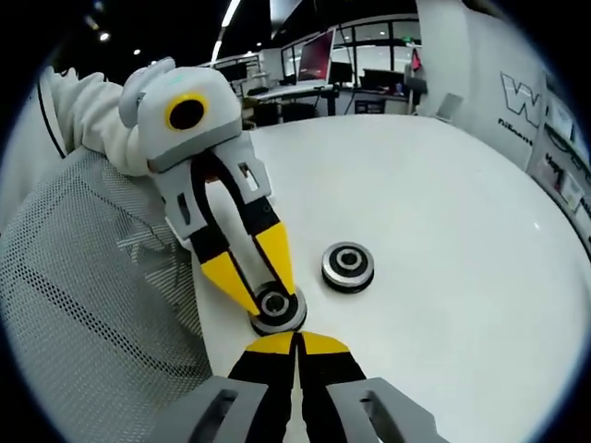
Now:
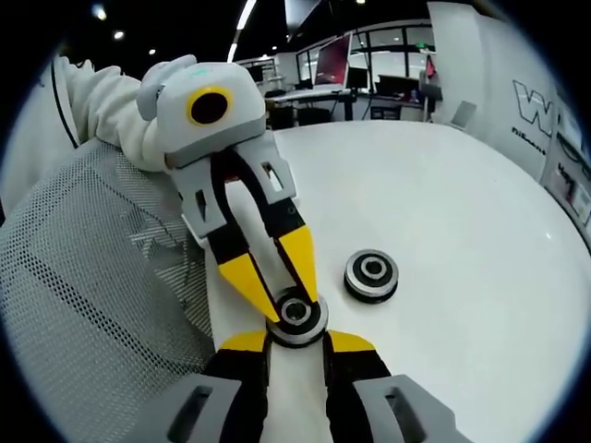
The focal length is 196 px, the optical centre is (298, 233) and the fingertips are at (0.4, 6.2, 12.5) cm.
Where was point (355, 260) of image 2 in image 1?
[331, 253]
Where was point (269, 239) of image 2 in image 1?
[248, 237]
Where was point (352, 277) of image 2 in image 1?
[328, 268]
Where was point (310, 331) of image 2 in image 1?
[288, 322]
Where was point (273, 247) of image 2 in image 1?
[252, 245]
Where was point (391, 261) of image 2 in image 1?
[367, 252]
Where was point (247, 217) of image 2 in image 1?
[227, 216]
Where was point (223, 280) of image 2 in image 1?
[205, 278]
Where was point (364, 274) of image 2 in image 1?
[339, 265]
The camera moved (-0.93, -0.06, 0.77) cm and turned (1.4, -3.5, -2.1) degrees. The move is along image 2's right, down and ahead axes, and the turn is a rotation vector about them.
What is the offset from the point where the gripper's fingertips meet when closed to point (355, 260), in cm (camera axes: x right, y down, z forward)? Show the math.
Match in image 1: (331, 253)
Lens distortion: too large to triangulate
Depth by eye ≈ 14.7 cm
Right of the camera = (x − centre x) × depth / focal length = (355 − 298) × 14.7 / 196 = 4.3 cm
Down from the camera = (y − centre y) × depth / focal length = (260 − 233) × 14.7 / 196 = 2.0 cm
Offset = (right, down, depth) − fingertips = (4.3, 2.0, 14.7) − (0.4, 6.2, 12.5) = (3.9, -4.2, 2.2) cm
Is that point where the fingertips would close? no
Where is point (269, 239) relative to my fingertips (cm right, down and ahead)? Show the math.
Match in image 1: (248, 237)
Lens distortion: small
Corrected for the turn = (248, 237) rotated by (-1.4, 3.5, 2.1) degrees = (260, 240)
Disparity in x = 260 − 269 = -9 px, too small to triangulate
Depth by eye ≈ 19.7 cm
Right of the camera = (x − centre x) × depth / focal length = (269 − 298) × 19.7 / 196 = -2.9 cm
Down from the camera = (y − centre y) × depth / focal length = (239 − 233) × 19.7 / 196 = 0.6 cm
Offset = (right, down, depth) − fingertips = (-2.9, 0.6, 19.7) − (0.4, 6.2, 12.5) = (-3.3, -5.6, 7.2) cm
Is that point where the fingertips would close? no
